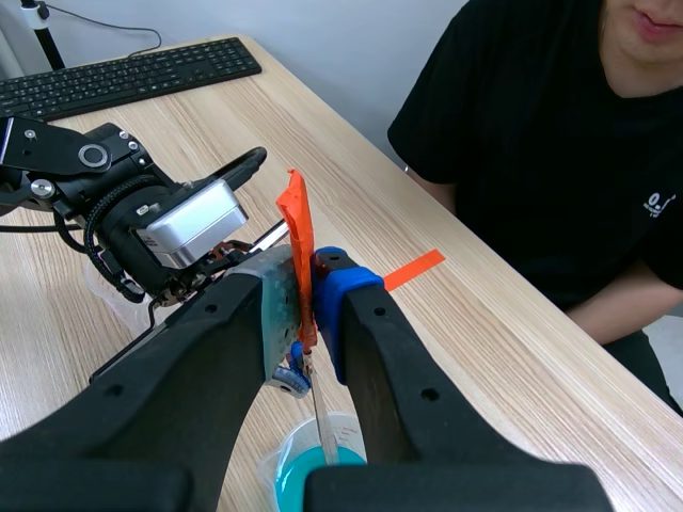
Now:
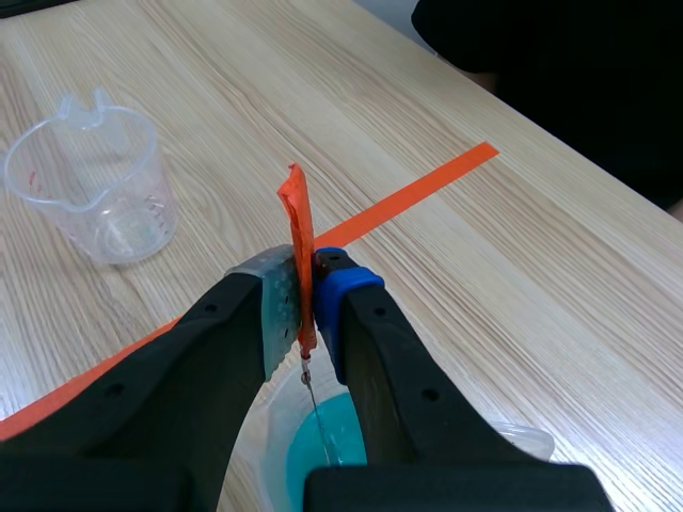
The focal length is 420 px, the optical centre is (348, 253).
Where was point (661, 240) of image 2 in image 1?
[558, 337]
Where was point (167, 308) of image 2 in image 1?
hidden
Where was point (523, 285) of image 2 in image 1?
[452, 368]
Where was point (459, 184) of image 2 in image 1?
[412, 283]
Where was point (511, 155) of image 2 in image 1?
[454, 261]
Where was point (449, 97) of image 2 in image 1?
[412, 209]
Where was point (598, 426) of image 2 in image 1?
hidden
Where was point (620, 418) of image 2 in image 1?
hidden
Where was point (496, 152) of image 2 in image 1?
[443, 258]
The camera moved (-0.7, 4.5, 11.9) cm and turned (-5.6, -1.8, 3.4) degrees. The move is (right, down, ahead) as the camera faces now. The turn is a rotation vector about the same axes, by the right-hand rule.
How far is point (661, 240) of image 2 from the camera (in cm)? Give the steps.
In image 1: (558, 337)
Lens distortion: small
Without the rotation = (558, 337) rotated by (5.6, 1.8, -3.4) degrees = (575, 283)
Parallax in x = 575 - 661 = -86 px
Pixels from centre = 575 - 348 = 227 px
Depth = (focal length * move right - pixels from centre * move ahead) / parallax = (420 * (-0.7) - 227 * 11.9) / (-86) = (-294 - 2701.3) / (-86) = -2995.3 / (-86) = 34.8 cm
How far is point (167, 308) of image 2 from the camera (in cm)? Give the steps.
In image 1: hidden, so can't triangulate
Depth by eye: about 30.5 cm
